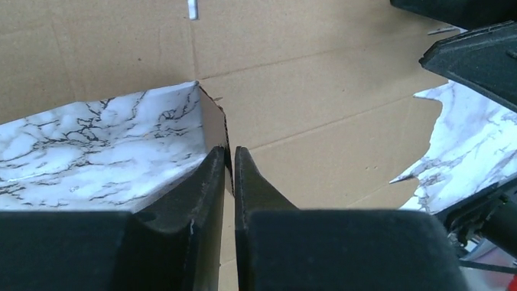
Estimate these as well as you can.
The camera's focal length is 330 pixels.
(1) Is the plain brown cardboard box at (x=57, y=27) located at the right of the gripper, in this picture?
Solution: no
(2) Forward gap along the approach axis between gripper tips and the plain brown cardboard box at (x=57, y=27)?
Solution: 27 mm
